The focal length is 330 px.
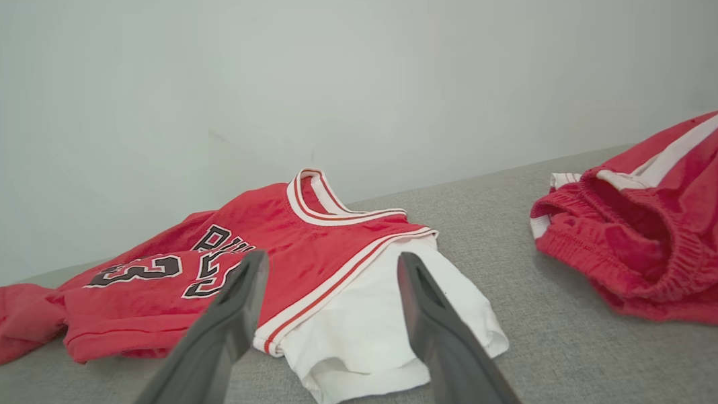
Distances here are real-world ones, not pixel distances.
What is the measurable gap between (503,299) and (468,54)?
0.467m

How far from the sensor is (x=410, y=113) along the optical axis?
0.600m

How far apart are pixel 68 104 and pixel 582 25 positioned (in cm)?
89.0

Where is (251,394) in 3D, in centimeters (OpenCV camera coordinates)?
(-6.5, 11.6, 19.0)

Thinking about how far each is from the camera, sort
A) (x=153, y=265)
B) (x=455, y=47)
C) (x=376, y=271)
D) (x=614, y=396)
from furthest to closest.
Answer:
(x=455, y=47)
(x=153, y=265)
(x=376, y=271)
(x=614, y=396)

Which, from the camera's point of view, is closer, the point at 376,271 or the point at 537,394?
the point at 537,394

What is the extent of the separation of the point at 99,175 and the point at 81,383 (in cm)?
55.7

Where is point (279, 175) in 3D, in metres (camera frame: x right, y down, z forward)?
(-0.159, -0.053, 0.648)

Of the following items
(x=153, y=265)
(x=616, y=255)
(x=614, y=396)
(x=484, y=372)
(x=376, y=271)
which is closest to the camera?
(x=484, y=372)

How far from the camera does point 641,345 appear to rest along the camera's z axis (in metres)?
0.166

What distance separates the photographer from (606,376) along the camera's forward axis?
158mm

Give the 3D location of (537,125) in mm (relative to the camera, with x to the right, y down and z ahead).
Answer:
(320, -138, 620)

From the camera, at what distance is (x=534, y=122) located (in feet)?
2.023

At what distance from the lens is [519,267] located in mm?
229

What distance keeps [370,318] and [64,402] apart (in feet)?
0.753

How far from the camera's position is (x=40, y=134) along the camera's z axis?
58.8 centimetres

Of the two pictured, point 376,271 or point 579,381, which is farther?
point 376,271

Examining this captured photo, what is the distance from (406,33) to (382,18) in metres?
0.045

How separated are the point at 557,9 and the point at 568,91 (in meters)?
0.134

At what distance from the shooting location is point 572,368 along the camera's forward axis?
0.164 metres

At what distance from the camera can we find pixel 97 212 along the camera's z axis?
0.677 metres

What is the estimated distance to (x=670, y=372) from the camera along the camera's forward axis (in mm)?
153

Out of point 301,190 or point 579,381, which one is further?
point 301,190
